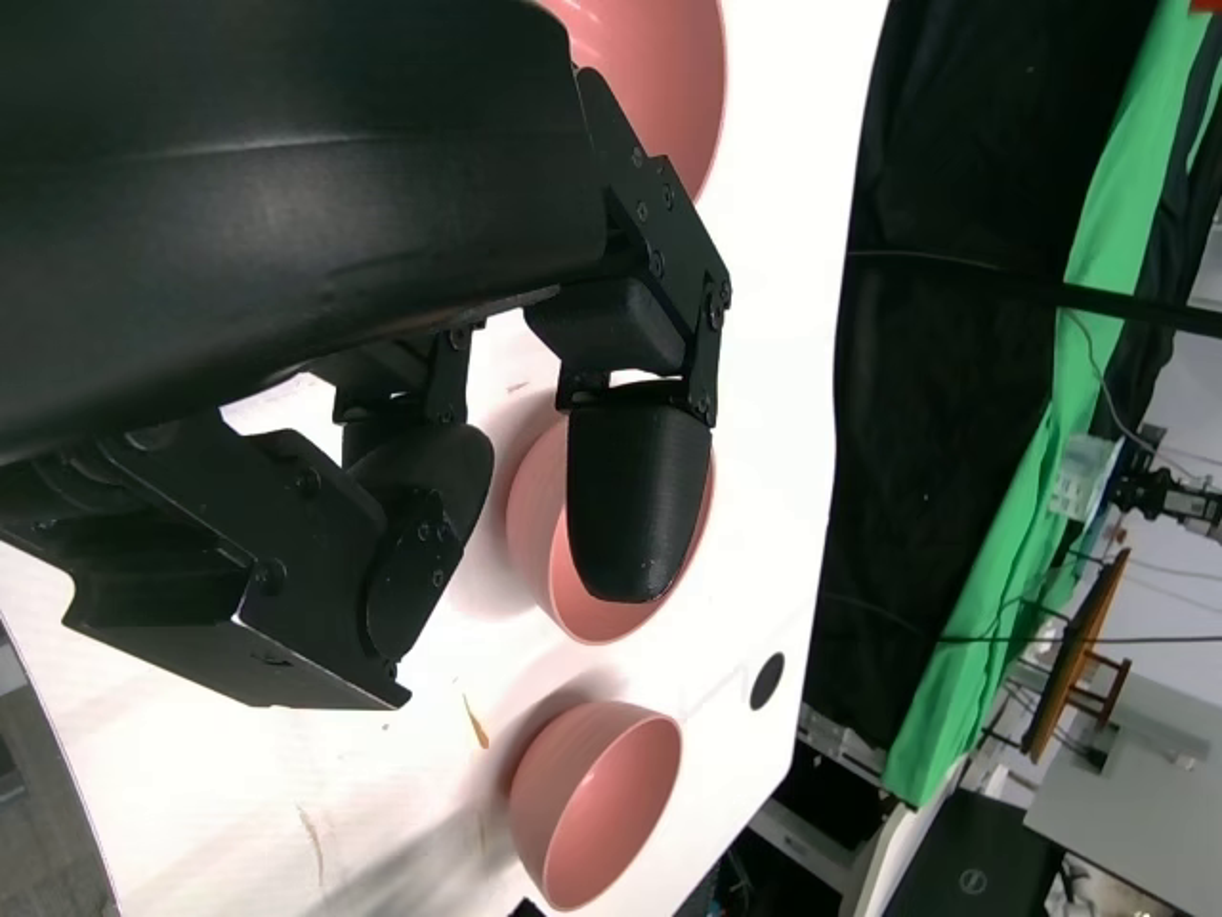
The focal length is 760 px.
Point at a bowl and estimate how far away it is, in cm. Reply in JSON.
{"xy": [604, 826], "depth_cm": 47.6}
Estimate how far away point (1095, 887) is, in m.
1.382
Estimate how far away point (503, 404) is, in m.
0.338
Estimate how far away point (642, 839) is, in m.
0.470
